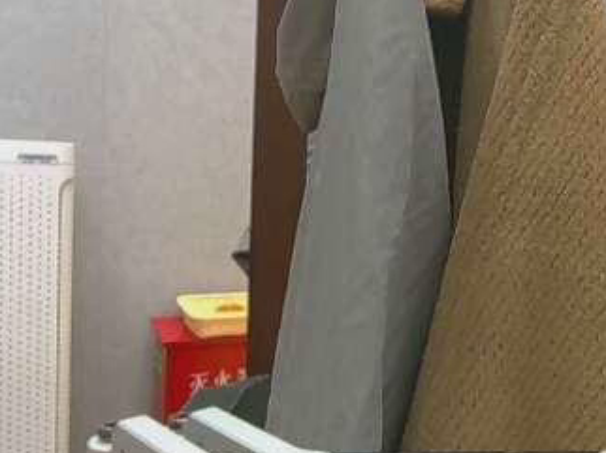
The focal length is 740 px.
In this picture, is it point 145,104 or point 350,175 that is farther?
point 145,104

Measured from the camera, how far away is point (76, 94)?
1.902 meters

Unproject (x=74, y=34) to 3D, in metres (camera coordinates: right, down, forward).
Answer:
(-0.550, -0.468, 1.884)

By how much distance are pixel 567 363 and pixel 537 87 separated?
4.72 inches

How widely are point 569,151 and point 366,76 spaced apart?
0.093 metres

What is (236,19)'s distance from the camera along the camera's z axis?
1.997 metres

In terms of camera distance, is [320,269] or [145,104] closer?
[320,269]

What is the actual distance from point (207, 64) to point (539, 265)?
1.775 metres

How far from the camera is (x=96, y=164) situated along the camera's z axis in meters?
1.936

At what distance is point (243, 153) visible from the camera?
204.5 cm

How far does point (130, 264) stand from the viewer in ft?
6.540

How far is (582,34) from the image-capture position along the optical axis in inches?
12.38

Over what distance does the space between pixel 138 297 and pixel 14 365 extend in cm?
47.8

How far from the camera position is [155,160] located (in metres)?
1.982

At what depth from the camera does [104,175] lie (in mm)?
1946

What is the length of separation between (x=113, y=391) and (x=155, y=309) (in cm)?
23.8

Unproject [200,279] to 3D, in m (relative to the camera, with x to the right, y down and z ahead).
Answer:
(-0.270, 0.142, 2.055)

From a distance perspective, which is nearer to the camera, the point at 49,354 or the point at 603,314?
the point at 603,314

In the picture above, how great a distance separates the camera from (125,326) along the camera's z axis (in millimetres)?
2010

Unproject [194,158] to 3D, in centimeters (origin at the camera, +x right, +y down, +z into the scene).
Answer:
(-28.0, -17.9, 201.2)

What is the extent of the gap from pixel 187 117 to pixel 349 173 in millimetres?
1741
